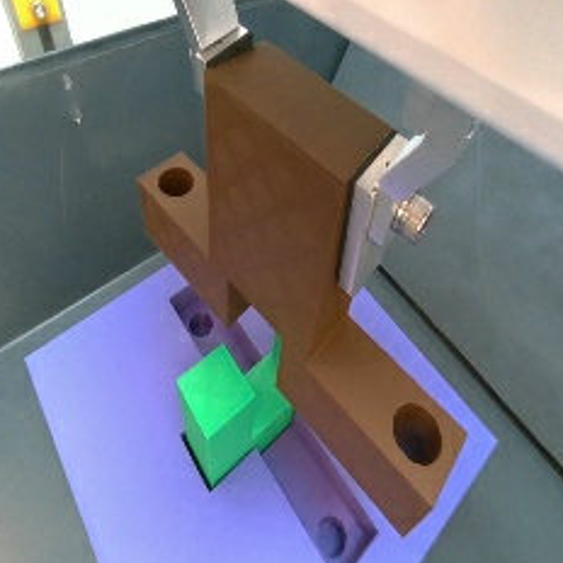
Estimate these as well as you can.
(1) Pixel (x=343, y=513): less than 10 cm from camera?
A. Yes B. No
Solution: B.
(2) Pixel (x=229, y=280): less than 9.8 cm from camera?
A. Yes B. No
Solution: B.
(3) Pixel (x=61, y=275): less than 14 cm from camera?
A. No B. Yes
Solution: A.
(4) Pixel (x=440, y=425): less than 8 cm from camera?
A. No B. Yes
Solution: A.
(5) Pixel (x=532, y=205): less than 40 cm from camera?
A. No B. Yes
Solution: B.
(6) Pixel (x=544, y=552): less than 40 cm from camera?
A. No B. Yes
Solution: B.
